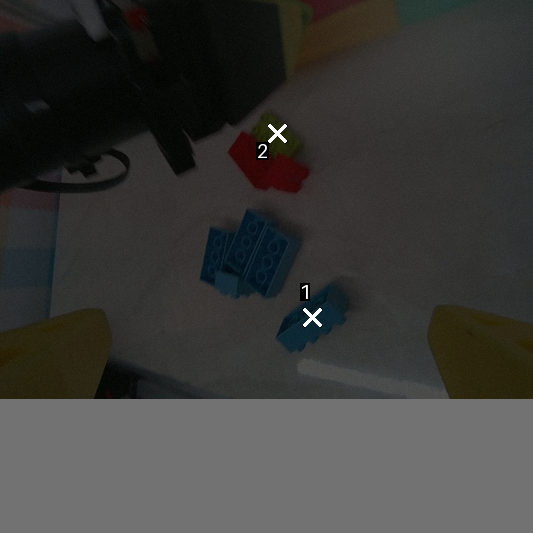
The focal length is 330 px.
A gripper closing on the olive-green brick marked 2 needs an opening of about 3.3 cm.
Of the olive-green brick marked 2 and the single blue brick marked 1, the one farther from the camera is the olive-green brick.
